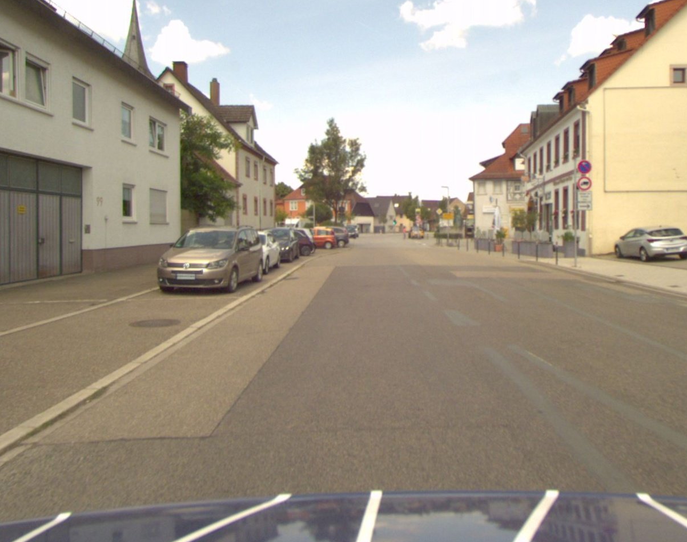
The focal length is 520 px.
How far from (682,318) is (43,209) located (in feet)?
52.8

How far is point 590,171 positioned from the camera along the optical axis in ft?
66.8

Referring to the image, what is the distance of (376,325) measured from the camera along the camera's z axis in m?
8.80

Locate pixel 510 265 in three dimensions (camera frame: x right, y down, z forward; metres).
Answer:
(8.39, -0.33, 25.33)

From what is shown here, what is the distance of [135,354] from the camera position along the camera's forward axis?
733 cm

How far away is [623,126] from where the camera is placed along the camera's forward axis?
24508 mm

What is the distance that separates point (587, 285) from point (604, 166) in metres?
11.0

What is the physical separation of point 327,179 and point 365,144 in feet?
14.2

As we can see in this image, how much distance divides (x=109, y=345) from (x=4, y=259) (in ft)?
25.3

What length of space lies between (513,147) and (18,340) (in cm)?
6392

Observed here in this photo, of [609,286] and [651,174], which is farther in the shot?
[651,174]

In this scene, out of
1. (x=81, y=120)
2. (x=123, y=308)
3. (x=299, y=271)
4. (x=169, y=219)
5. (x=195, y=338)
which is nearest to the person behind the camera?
(x=195, y=338)

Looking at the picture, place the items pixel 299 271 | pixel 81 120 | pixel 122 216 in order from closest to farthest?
1. pixel 81 120
2. pixel 122 216
3. pixel 299 271

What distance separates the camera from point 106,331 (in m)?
8.74

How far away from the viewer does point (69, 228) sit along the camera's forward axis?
1622 centimetres

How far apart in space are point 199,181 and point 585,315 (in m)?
20.9

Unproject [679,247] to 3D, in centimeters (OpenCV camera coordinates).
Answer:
(1359, -94, 2001)

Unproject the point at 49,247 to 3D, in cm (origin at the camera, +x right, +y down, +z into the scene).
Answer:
(-820, -70, 1531)

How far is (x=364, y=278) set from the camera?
1696 cm

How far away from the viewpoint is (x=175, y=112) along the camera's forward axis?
23.5m

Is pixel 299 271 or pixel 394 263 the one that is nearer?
pixel 299 271

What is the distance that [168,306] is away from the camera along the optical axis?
11.5 metres

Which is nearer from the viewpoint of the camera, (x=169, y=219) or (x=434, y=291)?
(x=434, y=291)
